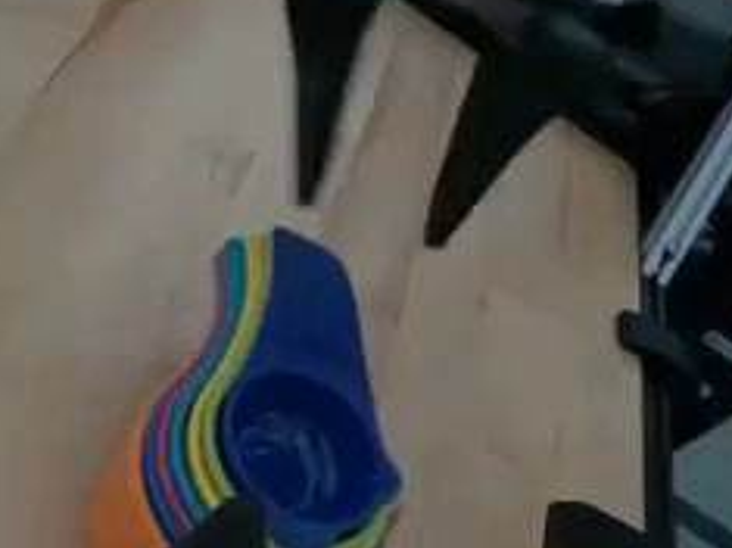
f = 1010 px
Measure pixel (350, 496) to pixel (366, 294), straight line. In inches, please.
About 7.1 in
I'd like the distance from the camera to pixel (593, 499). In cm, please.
About 45.6 cm
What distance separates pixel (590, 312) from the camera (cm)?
About 55.1 cm
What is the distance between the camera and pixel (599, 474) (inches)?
About 18.5 in
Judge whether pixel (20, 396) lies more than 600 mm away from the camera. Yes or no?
No
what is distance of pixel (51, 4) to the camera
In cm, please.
About 45.1 cm
